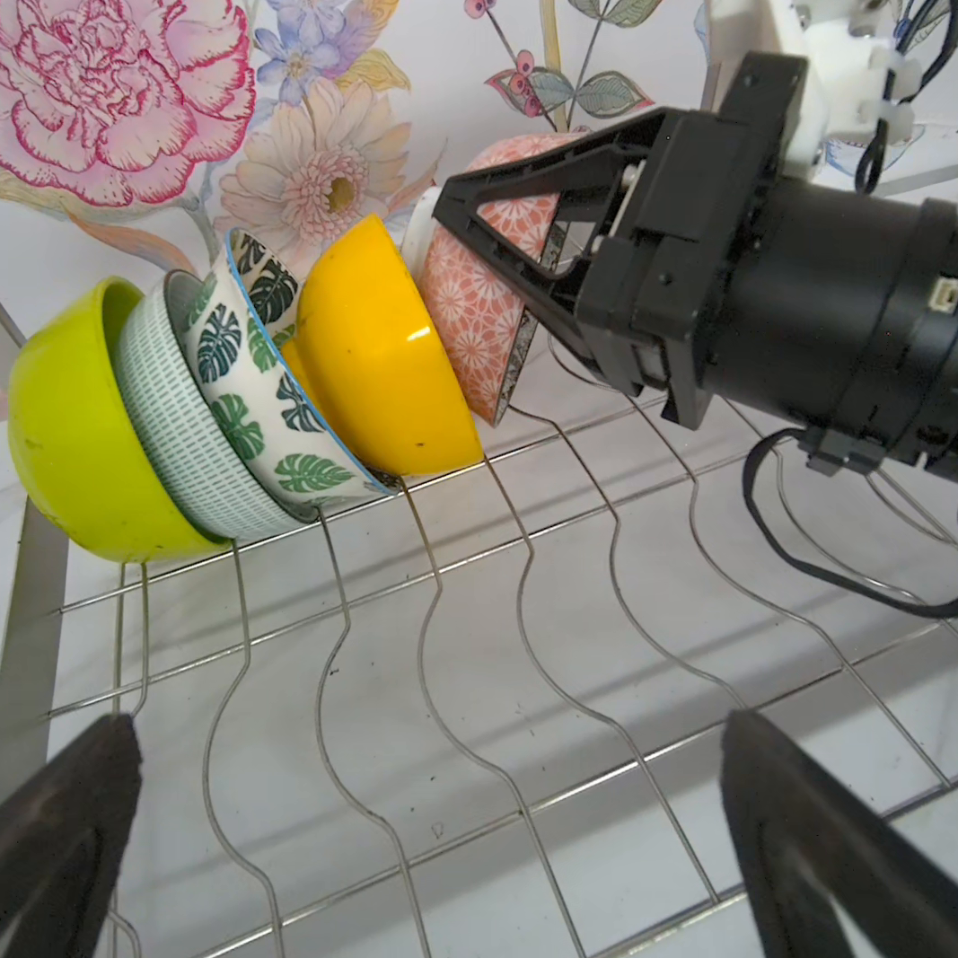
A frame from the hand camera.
How far does the TCP still need to travel forward to reach the level of the lime-yellow bowl at (x=83, y=464)? Answer in centimeters.
=> 11.3
Align with the leaf-print bowl at (x=304, y=464): left or right?
=> left
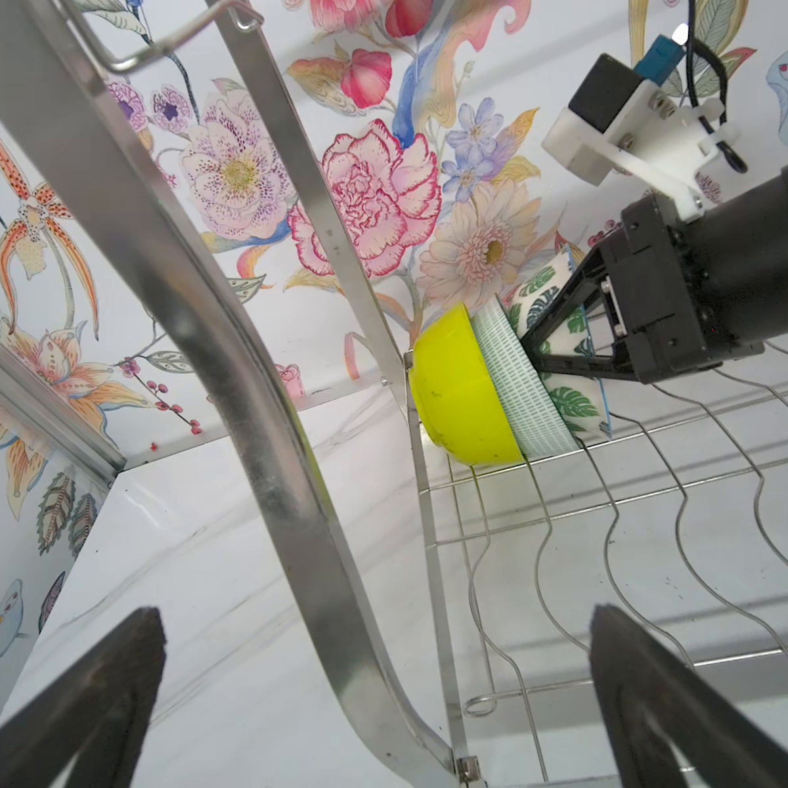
How far does the TCP still need to travel forward to reach the level of the lime-yellow bowl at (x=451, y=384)? Answer in centimeters.
=> 17.6
Align with the lime-yellow bowl: left or right?
=> right
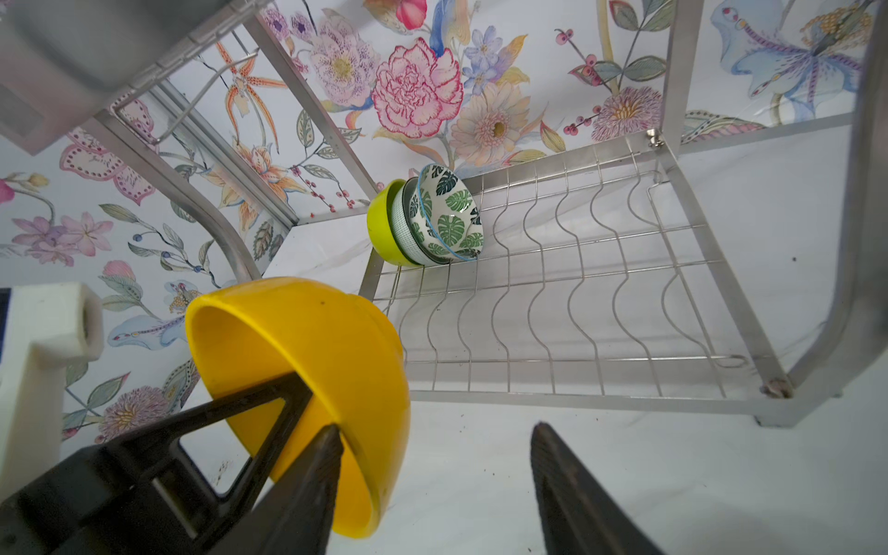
How far does the TCP still need to travel forward to reach the level of the orange-yellow plastic bowl at (x=266, y=328)? Answer in centimeters.
=> 1.7
Align with the lime-yellow bowl at (x=384, y=241): left or right?
=> left
